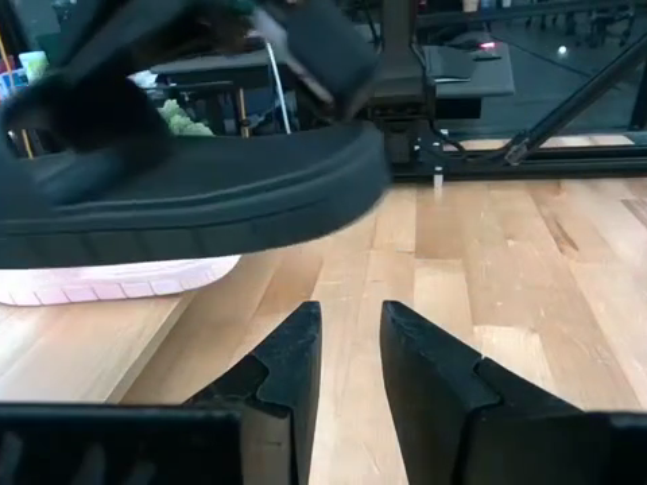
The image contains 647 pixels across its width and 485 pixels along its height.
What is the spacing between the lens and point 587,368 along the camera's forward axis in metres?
0.308

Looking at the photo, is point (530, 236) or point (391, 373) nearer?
point (391, 373)

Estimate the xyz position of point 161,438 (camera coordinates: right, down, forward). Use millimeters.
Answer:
(-13, 16, 34)

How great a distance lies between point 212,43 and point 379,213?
38.5cm

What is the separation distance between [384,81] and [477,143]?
0.232 meters

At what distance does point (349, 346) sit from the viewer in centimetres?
34.8

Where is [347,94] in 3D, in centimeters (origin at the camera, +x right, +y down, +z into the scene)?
(0.9, -5.6, 16.8)

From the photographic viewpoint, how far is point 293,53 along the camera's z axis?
16.8 cm

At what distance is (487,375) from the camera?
68mm

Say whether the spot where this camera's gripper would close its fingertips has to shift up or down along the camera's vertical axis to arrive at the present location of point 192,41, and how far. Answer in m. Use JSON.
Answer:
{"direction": "up", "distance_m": 0.107}

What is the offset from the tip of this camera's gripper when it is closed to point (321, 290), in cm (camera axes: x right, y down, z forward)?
(-1.0, 2.6, 30.9)

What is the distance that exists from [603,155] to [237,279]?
525 mm

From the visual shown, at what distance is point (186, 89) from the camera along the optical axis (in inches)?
40.49

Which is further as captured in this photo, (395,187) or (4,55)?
(4,55)

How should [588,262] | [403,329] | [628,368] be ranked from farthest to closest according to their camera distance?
[588,262], [628,368], [403,329]

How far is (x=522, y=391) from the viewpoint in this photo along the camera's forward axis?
0.207 ft

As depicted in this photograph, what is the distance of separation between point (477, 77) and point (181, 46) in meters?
0.845

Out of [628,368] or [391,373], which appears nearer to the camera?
[391,373]

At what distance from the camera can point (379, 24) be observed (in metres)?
0.522

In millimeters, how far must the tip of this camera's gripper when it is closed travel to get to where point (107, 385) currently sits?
233

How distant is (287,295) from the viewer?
0.417 m

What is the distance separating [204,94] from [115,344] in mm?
856

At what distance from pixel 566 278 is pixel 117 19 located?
1.312ft

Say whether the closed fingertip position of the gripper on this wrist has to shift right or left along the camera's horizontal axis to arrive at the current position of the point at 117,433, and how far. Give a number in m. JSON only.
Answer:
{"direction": "left", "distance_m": 0.024}

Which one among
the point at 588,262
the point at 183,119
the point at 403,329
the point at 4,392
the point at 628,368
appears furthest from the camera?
the point at 183,119

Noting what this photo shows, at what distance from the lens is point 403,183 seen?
2.052ft

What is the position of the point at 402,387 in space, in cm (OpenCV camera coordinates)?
(1.5, 2.8, 8.5)
